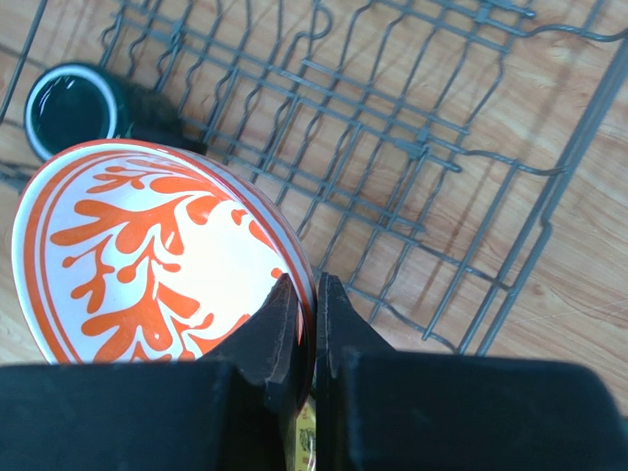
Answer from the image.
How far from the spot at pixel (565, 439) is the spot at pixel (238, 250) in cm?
14.3
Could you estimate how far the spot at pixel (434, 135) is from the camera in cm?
35.3
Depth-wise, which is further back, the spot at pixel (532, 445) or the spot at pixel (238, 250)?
spot at pixel (238, 250)
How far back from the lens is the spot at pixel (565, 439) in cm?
3.0
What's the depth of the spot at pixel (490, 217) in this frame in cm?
35.2
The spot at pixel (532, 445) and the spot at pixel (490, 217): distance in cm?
34.9
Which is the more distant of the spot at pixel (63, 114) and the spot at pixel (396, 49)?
spot at pixel (396, 49)
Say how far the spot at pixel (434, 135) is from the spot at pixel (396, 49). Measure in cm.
7.9
